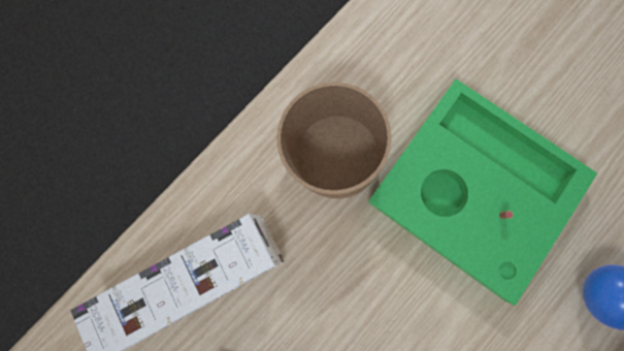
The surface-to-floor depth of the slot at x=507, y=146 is 18 millimetres.
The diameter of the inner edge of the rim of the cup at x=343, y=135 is 88 millimetres.
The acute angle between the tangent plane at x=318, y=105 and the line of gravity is 2 degrees.
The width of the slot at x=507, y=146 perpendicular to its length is 40 millimetres.
